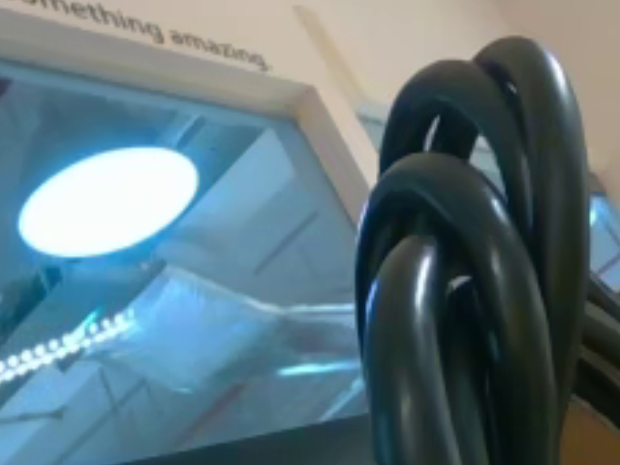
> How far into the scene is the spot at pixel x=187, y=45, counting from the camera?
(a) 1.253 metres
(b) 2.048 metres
(a) 1.253 metres
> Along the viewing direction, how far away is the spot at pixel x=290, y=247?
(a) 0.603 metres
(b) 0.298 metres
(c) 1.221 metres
(c) 1.221 metres
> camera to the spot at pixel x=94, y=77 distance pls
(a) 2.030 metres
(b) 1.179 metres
(b) 1.179 metres
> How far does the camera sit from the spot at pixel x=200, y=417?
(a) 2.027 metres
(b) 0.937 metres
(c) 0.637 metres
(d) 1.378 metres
(b) 0.937 metres
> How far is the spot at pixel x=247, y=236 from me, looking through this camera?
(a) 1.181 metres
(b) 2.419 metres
(a) 1.181 metres
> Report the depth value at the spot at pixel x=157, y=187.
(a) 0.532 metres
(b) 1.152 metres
(b) 1.152 metres
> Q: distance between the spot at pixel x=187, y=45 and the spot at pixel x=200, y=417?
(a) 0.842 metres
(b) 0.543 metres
(b) 0.543 metres
